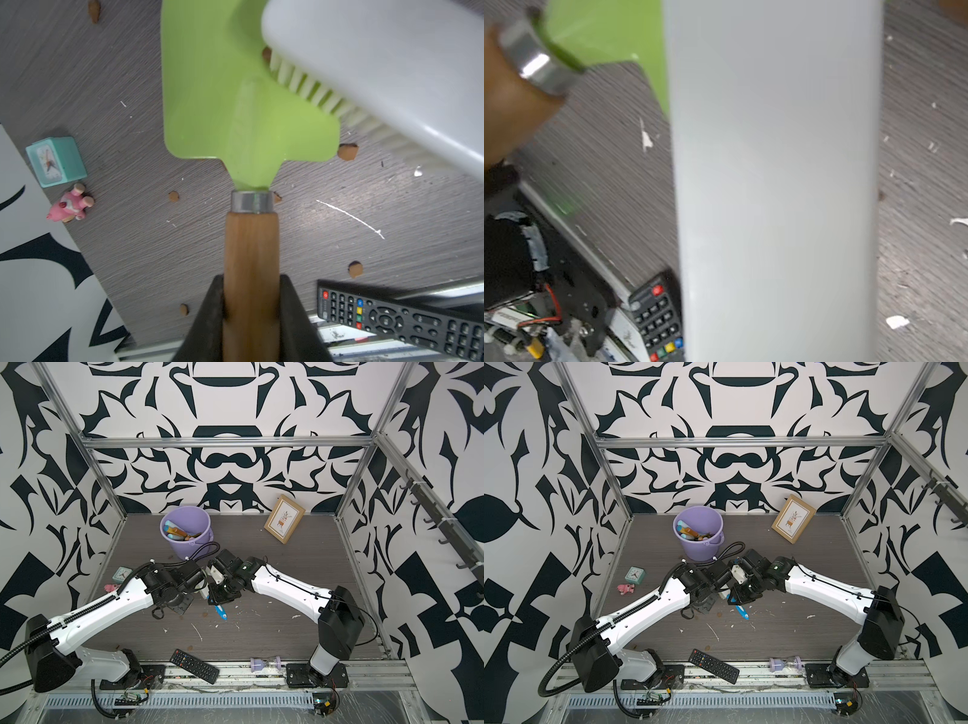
Question: Which is closer to where the photo was taken from, the surface at (536, 61) or the white brush at (777, 113)? Reply in plain English.
Answer: Pretty sure it's the white brush at (777, 113).

Question: Which is closer to where the photo was taken from, the surface at (759, 87) or the surface at (964, 341)? Reply in plain English.
Answer: Pretty sure it's the surface at (759, 87).

Question: Which is closer to where the photo was taken from, the surface at (937, 319) or the surface at (836, 235)? Reply in plain English.
Answer: Pretty sure it's the surface at (836, 235).

Question: Which is closer to where the photo was taken from, the surface at (894, 303) or the surface at (782, 71)? Reply in plain English.
Answer: Pretty sure it's the surface at (782, 71).

